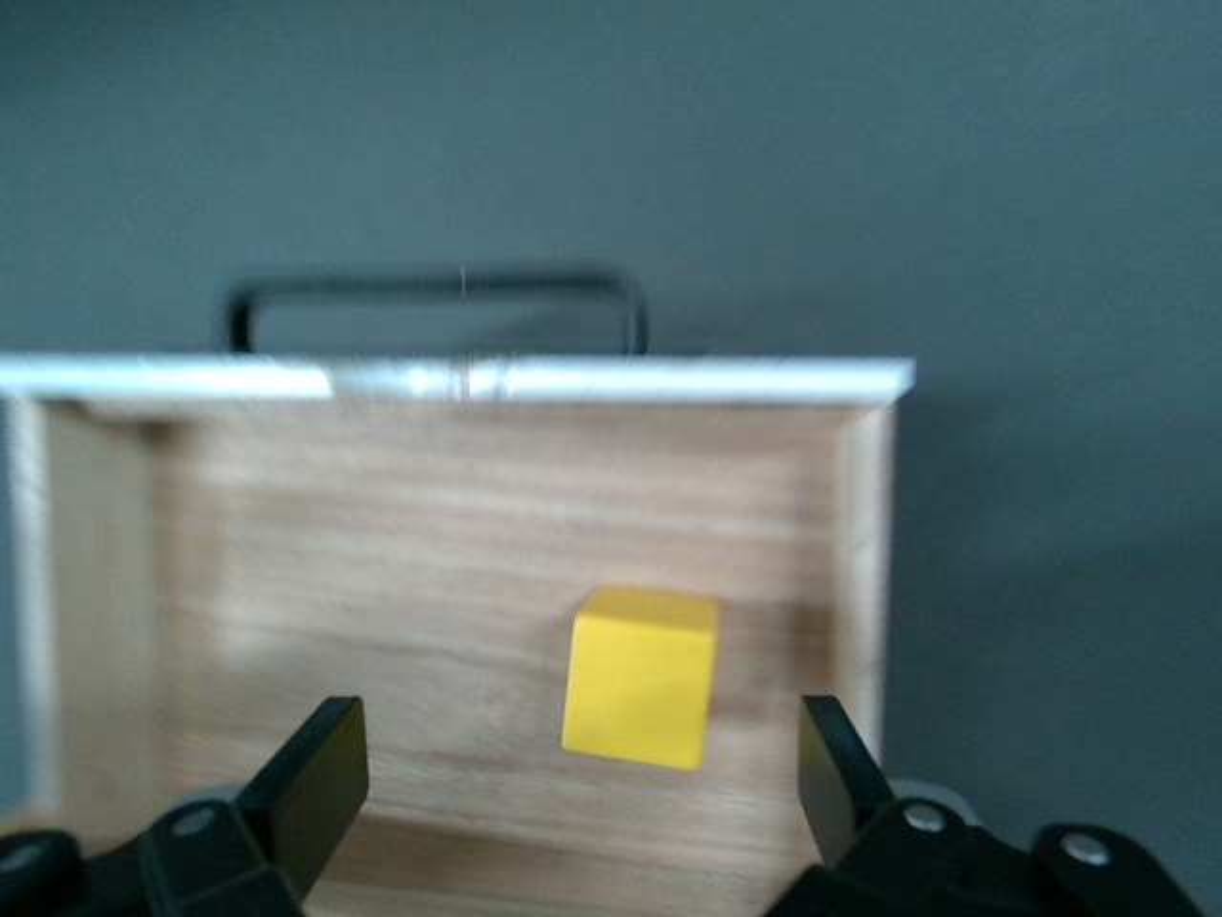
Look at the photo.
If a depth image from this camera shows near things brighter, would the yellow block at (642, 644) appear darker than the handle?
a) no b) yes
a
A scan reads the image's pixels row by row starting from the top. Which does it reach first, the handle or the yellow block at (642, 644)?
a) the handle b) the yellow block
a
